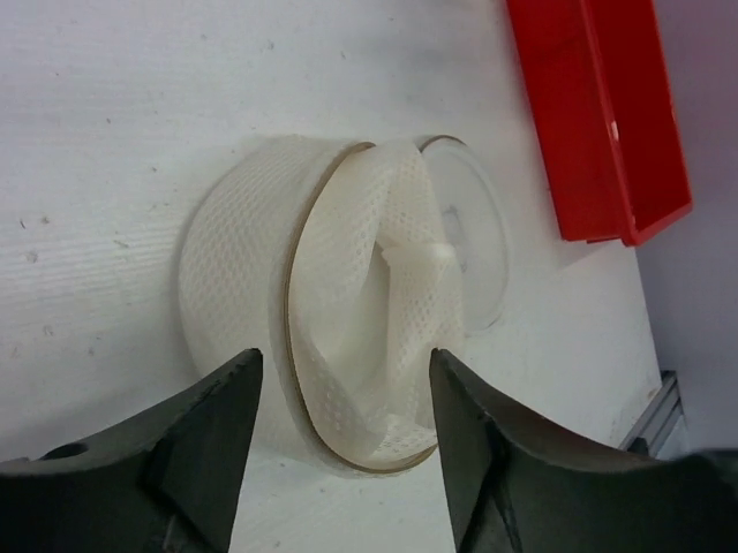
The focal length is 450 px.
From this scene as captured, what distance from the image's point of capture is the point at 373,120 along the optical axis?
324 mm

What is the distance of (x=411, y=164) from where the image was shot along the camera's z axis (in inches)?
9.14

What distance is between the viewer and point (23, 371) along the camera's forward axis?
0.573ft

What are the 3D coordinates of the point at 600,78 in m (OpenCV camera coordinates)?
(0.217, -0.196, 0.432)

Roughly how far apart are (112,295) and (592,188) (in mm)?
447

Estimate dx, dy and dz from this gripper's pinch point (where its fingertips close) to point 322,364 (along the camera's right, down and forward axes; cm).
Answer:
(-1.2, 0.7, 2.1)

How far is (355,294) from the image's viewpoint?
194 millimetres

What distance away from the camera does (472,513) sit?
0.299ft

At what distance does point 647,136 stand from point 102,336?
0.728 m

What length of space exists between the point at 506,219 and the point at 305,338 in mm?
320

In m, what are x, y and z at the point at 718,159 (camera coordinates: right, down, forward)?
(0.484, -0.170, 0.627)

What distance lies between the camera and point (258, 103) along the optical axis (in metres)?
0.261

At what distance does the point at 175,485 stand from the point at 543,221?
18.66 inches

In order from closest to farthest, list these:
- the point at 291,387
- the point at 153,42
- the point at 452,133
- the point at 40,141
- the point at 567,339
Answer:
the point at 291,387 → the point at 40,141 → the point at 153,42 → the point at 452,133 → the point at 567,339

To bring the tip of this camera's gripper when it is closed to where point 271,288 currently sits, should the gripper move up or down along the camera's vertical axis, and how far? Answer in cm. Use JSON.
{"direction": "up", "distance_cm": 2.1}

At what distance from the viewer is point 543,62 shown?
0.470 m

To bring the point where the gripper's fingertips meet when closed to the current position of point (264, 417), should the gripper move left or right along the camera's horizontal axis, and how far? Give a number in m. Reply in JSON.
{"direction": "left", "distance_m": 0.037}

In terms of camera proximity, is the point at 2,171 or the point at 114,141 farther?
the point at 114,141

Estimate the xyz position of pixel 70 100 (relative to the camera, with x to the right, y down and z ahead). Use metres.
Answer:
(-0.134, -0.079, 0.196)

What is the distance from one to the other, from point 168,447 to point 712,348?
823 mm

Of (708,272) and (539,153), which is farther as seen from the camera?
(708,272)

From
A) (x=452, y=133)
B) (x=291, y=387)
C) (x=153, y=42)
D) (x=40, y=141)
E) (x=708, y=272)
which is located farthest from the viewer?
(x=708, y=272)

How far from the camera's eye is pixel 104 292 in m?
0.197

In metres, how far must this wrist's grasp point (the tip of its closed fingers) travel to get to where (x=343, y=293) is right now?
0.044

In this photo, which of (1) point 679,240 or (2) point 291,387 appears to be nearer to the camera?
(2) point 291,387

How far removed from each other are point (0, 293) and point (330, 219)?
13.1 centimetres

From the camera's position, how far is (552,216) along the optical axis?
1.653ft
